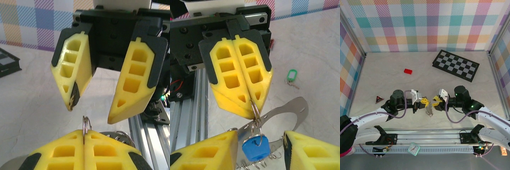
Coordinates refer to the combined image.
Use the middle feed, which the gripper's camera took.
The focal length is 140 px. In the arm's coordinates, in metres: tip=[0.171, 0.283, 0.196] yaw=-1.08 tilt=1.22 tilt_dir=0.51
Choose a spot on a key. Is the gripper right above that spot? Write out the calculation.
Key: at (255, 148)
Where the gripper would land: (261, 144)
Gap right in the image ≈ -0.004 m
Gap up in the image ≈ -0.003 m
Image right, in the arm's axes = (cos(yaw), sin(yaw)) = (cos(-1.08), sin(-1.08)) = (0.471, -0.882)
Image up, in the arm's axes = (-sin(yaw), cos(yaw)) = (0.882, 0.471)
Move = gap right · image right + gap up · image up = -0.004 · (0.471, -0.882) + (-0.003) · (0.882, 0.471) = (-0.005, 0.002) m
New position = tip + move = (0.171, 0.283) + (-0.005, 0.002) = (0.166, 0.285) m
Distance to move = √((-0.005)² + 0.002²) = 0.005 m
Lined up (within 0.02 m)? 0.005 < 0.02, so yes
